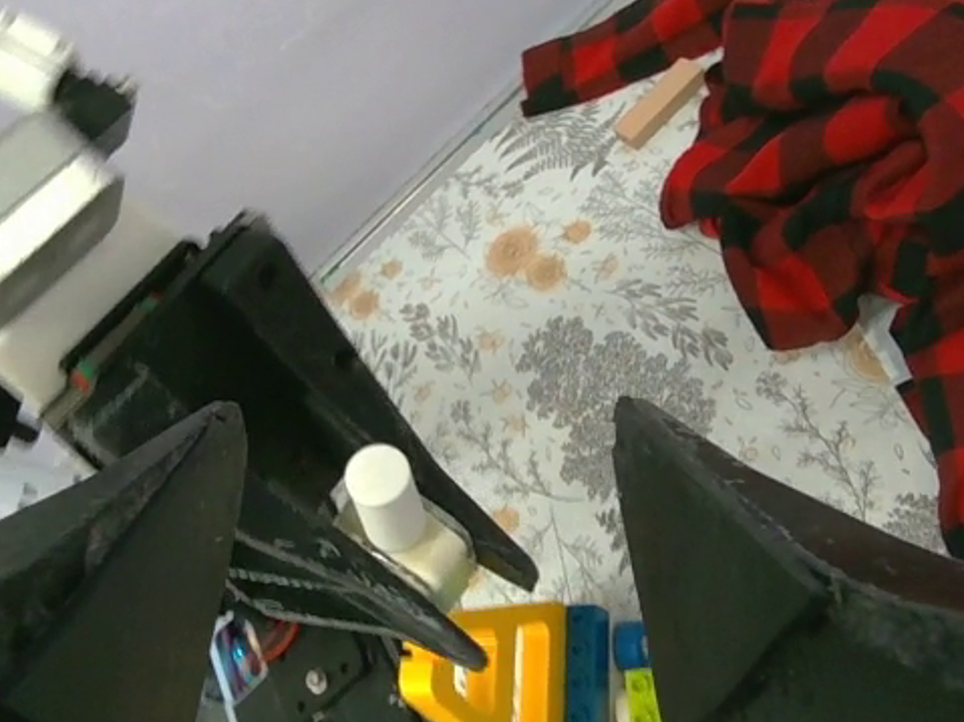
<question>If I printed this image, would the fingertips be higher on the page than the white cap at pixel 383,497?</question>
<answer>Yes</answer>
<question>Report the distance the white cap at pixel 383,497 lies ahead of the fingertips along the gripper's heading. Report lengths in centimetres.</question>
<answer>~1.5 cm</answer>
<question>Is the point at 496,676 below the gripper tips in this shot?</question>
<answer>Yes</answer>
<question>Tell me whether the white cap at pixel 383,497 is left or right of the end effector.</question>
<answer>Left</answer>
